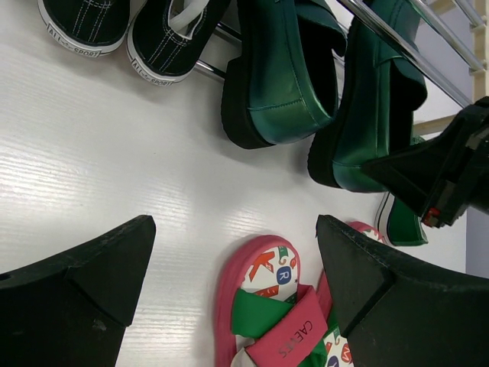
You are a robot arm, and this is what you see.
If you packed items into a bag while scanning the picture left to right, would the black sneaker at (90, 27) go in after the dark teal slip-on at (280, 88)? No
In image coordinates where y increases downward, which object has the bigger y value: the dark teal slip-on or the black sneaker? The dark teal slip-on
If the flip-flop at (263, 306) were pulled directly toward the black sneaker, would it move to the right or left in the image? Left
